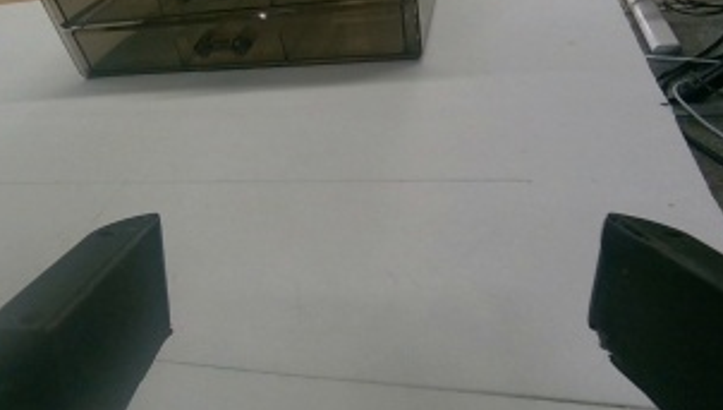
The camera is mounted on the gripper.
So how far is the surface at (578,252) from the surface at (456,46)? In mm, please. roughly 164 mm
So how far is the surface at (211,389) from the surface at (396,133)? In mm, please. roughly 143 mm
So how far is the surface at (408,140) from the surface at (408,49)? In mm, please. roughly 76 mm
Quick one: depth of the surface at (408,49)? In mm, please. roughly 294 mm
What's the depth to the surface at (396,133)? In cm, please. roughly 24.9 cm
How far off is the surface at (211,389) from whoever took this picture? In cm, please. roughly 16.0 cm
